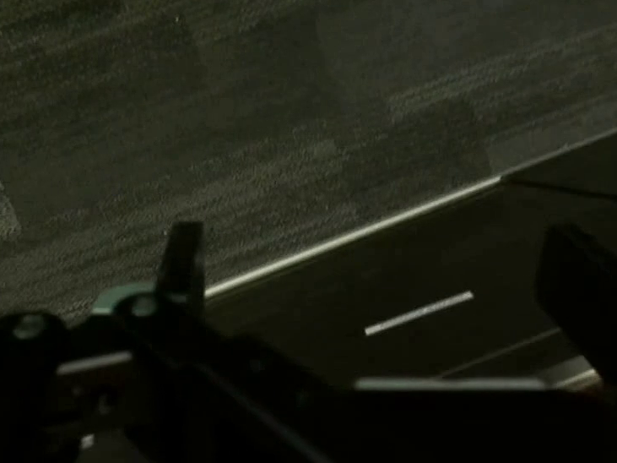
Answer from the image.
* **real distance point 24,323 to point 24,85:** 111.4 centimeters.
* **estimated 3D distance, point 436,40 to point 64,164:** 73.1 centimeters.
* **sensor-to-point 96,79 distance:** 109.6 centimeters.
